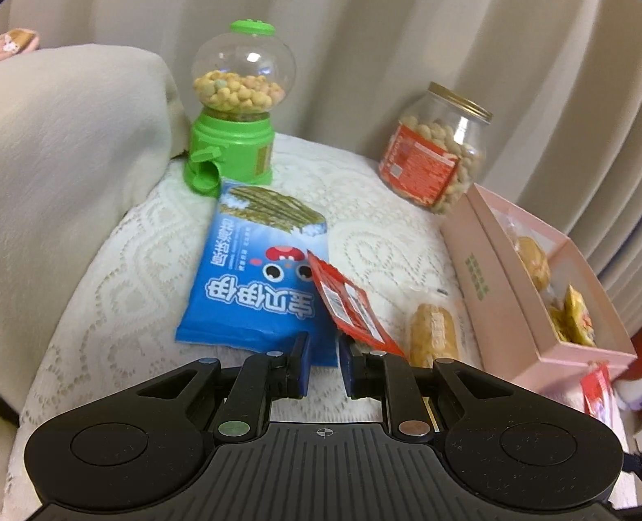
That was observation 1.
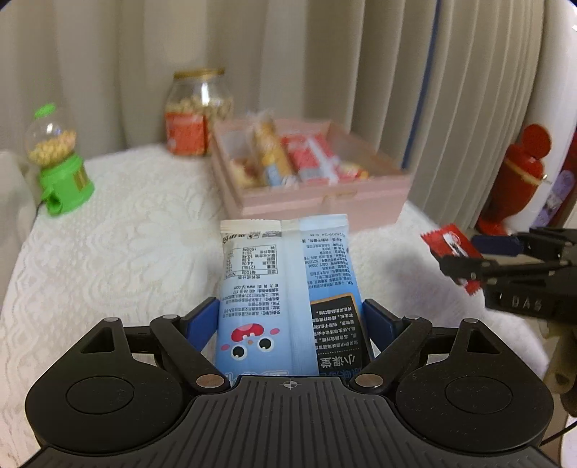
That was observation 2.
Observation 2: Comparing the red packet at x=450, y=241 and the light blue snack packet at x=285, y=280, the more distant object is the red packet.
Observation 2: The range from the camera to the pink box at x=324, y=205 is 257 mm.
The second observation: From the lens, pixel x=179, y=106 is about 359 mm away.
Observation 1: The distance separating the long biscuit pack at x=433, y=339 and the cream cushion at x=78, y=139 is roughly 229 mm.
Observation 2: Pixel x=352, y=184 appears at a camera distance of 257 mm.
